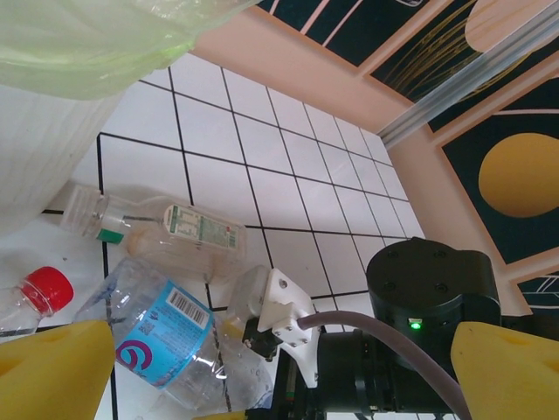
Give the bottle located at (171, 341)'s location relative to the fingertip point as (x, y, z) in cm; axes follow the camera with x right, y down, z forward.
-7.8, 5.9, 15.3
